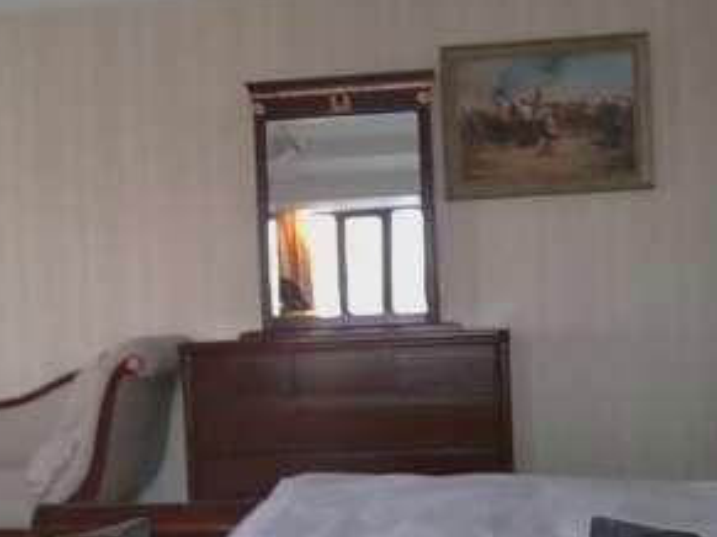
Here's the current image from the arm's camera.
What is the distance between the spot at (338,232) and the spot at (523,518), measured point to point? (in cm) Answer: About 245.6 cm.
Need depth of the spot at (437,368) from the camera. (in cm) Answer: Roughly 336.2 cm.
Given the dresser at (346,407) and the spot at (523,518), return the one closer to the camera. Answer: The spot at (523,518), I think.
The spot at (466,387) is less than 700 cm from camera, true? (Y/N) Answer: Y.
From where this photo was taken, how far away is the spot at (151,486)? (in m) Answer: Depth: 3.670 m.
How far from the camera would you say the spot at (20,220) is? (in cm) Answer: About 396.1 cm from the camera.
